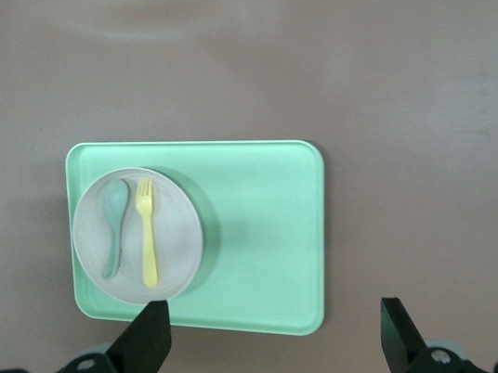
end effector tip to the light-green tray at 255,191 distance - 33.2 cm
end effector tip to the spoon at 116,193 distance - 41.2 cm
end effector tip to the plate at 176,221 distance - 38.1 cm
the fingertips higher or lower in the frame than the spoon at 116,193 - lower
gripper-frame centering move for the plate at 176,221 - left 16.0 cm, then down 4.7 cm
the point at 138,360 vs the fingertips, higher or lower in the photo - lower
